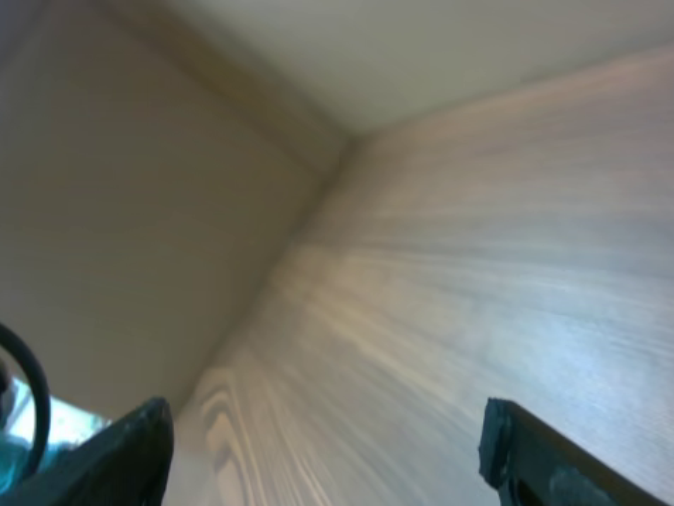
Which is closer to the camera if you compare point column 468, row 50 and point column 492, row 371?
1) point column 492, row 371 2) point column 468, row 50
1
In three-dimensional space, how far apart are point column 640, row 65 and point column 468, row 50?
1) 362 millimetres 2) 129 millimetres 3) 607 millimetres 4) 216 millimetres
4
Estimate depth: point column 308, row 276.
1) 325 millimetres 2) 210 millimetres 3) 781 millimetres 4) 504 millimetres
3
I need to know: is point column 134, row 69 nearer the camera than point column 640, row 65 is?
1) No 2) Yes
1
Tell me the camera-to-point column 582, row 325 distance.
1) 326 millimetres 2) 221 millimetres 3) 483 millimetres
1
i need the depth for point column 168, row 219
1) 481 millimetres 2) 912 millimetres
2
